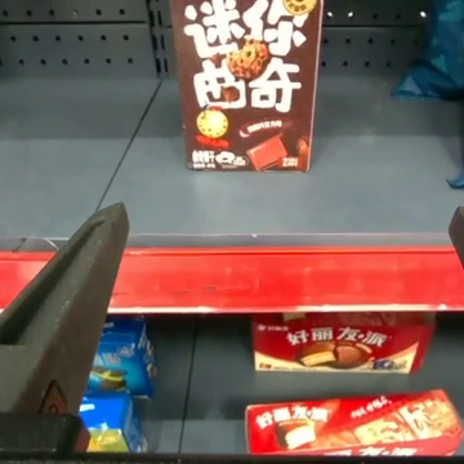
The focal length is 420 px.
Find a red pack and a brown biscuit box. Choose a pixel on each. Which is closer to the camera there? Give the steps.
Red pack: at (388, 424), depth ≈ 47.9 cm
Brown biscuit box: at (245, 39), depth ≈ 25.5 cm
Comparison: 25.5 < 47.9
Closer: brown biscuit box
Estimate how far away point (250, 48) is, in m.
0.258
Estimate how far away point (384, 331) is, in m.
0.621
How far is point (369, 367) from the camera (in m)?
0.666
